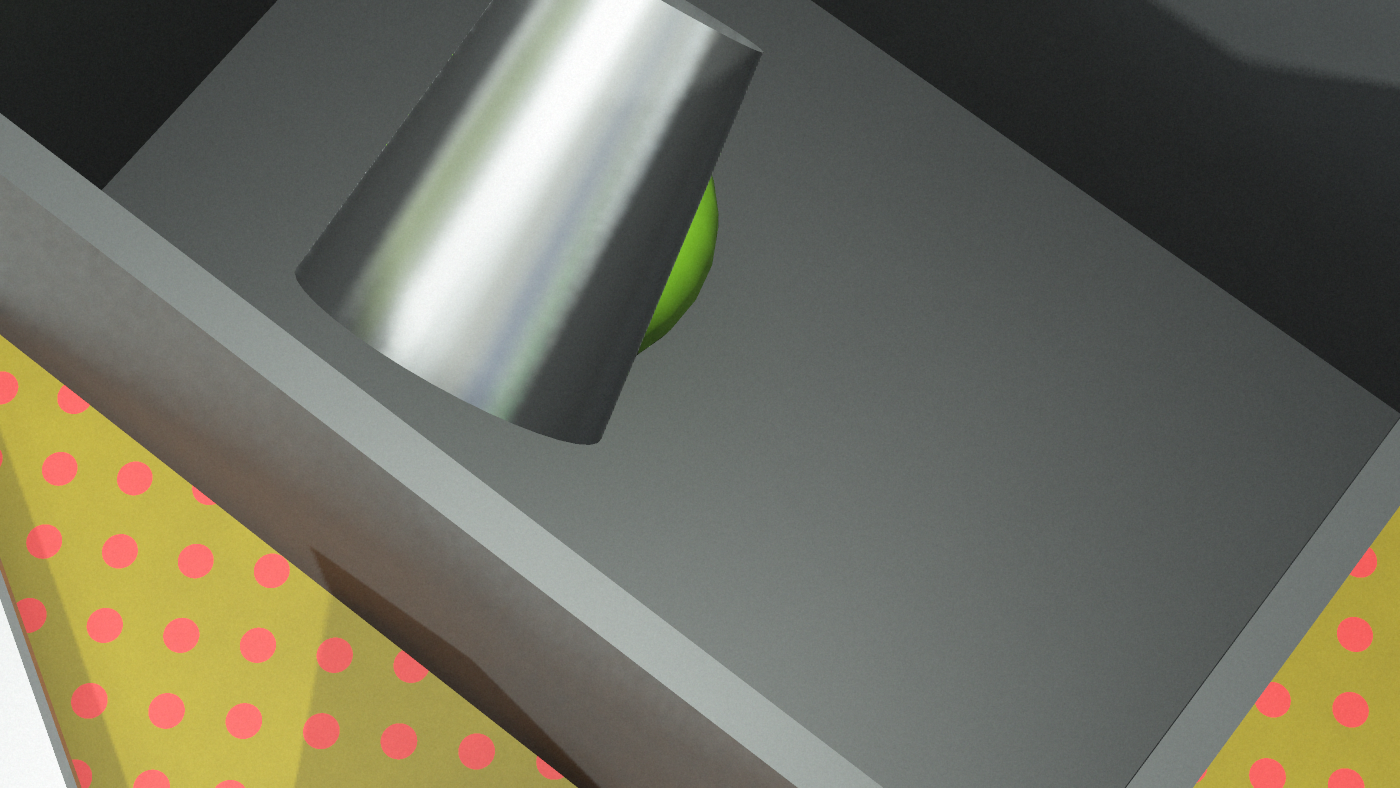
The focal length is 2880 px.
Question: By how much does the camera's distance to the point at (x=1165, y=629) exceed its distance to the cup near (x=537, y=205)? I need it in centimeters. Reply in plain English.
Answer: 11 cm more distance.

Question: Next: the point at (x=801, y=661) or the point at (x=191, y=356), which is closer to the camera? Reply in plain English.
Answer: I'd say the point at (x=191, y=356).

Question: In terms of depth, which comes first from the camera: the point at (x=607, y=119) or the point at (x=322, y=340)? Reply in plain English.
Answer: It's the point at (x=607, y=119).

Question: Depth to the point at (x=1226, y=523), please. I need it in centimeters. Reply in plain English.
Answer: Roughly 68 cm from the viewpoint.

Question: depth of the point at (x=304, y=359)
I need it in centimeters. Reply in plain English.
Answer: Somewhere near 51 cm.

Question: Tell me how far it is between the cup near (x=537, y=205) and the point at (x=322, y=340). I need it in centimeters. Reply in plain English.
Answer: Somewhere around 15 cm.

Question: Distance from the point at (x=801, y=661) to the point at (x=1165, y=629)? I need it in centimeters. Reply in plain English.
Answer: That's roughly 9 cm.

